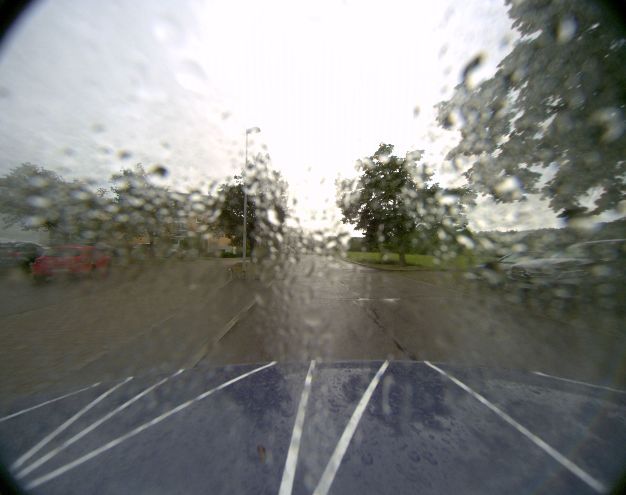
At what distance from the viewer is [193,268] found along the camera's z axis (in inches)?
610

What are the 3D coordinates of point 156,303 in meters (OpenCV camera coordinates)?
(-4.71, 1.60, 6.57)

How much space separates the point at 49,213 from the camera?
16372 millimetres

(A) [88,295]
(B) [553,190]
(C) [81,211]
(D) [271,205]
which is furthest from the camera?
(C) [81,211]

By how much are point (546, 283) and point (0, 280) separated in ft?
65.0

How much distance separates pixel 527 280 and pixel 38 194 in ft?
89.8

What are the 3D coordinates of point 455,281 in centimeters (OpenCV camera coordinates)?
(658, 148, 1026)

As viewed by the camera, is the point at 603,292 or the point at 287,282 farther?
the point at 287,282

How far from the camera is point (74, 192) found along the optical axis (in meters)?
18.5

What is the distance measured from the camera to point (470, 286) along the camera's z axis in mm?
8904

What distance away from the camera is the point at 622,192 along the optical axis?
643 centimetres

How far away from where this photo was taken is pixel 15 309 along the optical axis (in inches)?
235

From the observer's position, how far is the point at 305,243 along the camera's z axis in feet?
251

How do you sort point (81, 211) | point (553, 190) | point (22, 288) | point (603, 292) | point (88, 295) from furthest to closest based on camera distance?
point (81, 211)
point (22, 288)
point (88, 295)
point (553, 190)
point (603, 292)

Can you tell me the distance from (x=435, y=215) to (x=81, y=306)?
17113 millimetres

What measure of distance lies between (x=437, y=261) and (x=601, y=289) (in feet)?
112

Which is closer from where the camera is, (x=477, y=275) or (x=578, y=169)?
(x=578, y=169)

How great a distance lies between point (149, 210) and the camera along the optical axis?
18280 millimetres

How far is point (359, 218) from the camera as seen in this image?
1910 centimetres

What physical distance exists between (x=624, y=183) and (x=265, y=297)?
11.0 metres

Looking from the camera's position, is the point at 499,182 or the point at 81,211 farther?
the point at 81,211

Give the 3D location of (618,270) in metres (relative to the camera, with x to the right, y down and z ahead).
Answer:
(6.56, 0.44, 4.74)

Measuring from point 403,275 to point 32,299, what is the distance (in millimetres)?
15286
